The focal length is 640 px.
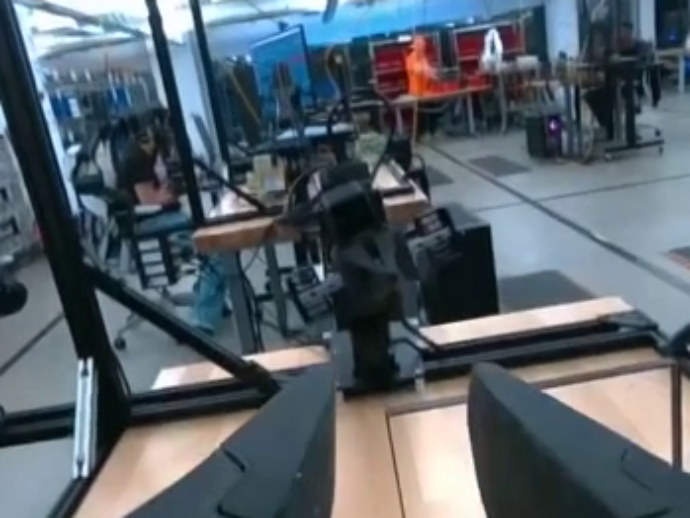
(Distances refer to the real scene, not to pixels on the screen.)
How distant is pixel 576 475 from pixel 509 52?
5.704 meters

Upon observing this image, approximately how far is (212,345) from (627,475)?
2.579ft

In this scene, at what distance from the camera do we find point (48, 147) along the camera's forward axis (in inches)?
29.79

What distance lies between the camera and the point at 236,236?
1.967 metres

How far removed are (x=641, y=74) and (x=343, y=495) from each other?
5.328 metres

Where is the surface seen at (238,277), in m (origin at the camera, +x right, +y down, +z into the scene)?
(-0.351, 0.064, 2.114)

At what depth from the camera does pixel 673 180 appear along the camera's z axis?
4769 mm

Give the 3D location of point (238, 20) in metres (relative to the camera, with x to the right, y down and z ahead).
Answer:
(-0.800, -1.780, 4.881)

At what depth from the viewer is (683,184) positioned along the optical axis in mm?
4618

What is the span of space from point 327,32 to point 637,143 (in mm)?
2746

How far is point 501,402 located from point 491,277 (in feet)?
8.550

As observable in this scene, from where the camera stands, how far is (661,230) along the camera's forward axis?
149.21 inches

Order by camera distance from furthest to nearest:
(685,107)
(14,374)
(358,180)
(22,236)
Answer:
(685,107) > (22,236) > (14,374) > (358,180)

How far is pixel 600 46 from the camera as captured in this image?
515.9cm

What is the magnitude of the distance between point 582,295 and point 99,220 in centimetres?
215.0

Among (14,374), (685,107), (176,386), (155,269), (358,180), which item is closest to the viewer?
(358,180)

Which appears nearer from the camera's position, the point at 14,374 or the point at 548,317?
the point at 548,317

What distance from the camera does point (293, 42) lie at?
267.5 centimetres

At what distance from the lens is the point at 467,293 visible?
260.5cm

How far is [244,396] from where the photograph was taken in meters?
0.839

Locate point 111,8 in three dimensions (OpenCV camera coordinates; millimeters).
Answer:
(-1694, -1812, 4727)

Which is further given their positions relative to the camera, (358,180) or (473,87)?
(473,87)

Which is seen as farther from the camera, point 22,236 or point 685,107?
point 685,107
